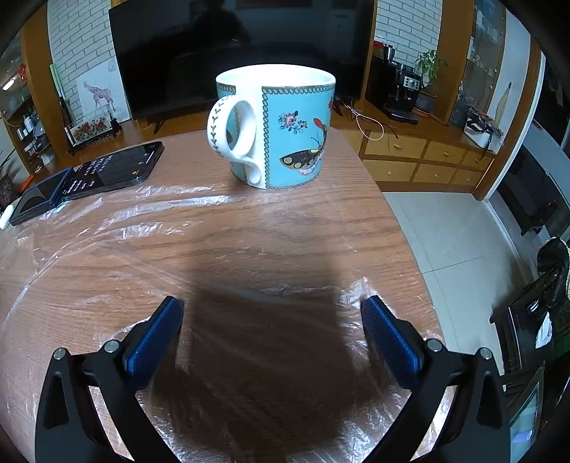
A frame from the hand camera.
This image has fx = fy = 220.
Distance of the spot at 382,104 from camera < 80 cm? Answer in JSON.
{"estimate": false}
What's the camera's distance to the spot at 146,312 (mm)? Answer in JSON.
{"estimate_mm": 109}
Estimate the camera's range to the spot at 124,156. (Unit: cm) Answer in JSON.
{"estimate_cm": 19.6}
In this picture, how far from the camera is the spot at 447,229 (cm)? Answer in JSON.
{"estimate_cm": 116.9}
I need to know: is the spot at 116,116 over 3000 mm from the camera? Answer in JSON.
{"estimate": false}
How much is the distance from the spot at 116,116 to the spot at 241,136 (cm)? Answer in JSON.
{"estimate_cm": 159.0}
